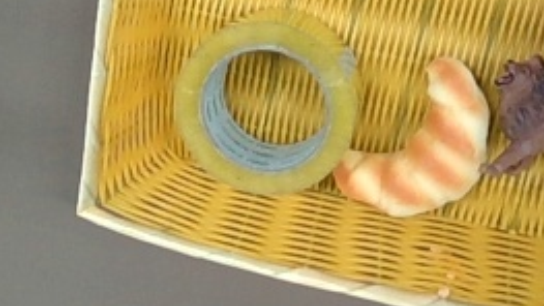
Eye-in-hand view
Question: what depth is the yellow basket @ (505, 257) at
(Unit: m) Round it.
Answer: 0.53 m.

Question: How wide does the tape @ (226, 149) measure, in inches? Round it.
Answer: 4 in.

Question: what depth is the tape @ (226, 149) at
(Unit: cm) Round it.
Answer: 51 cm.

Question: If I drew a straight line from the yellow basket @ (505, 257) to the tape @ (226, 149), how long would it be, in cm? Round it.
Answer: 20 cm.

